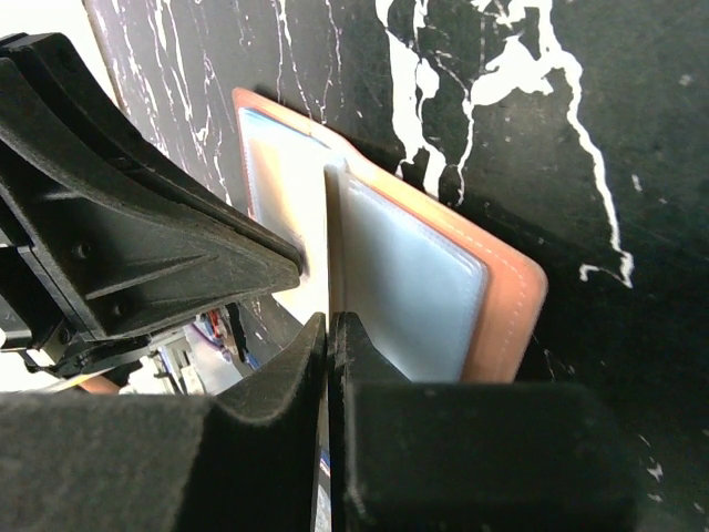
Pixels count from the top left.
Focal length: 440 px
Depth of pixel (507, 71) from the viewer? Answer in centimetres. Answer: 8.7 centimeters
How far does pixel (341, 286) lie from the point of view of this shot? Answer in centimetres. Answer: 15.9 centimeters
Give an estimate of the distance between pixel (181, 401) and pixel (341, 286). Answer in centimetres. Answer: 12.6 centimeters
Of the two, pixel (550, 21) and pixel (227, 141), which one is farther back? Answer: Pixel (227, 141)
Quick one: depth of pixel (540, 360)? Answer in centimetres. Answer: 10.9 centimeters
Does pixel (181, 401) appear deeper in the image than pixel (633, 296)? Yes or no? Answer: No
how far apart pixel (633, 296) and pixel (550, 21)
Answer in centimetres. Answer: 5.3 centimeters
